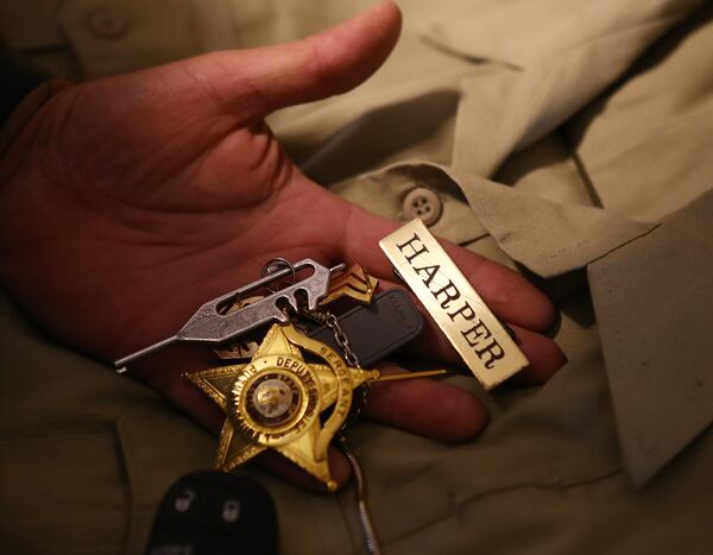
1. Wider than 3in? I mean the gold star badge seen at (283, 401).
No
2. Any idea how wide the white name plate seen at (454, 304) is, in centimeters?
About 1.7cm
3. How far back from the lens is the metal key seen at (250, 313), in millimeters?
About 328mm
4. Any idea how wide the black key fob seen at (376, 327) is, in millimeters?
About 18mm
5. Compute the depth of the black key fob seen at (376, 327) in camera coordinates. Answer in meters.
About 0.326m
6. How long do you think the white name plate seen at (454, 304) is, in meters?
About 0.062m
